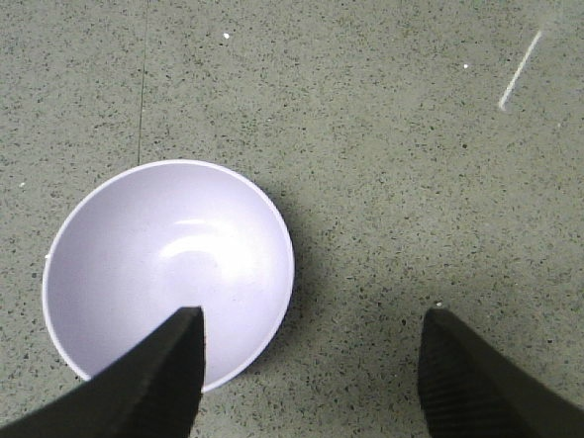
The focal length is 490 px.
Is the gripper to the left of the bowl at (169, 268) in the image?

no

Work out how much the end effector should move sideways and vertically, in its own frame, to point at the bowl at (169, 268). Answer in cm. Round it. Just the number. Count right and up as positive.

(-9, -7)

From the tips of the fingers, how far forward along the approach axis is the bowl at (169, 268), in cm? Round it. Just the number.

18

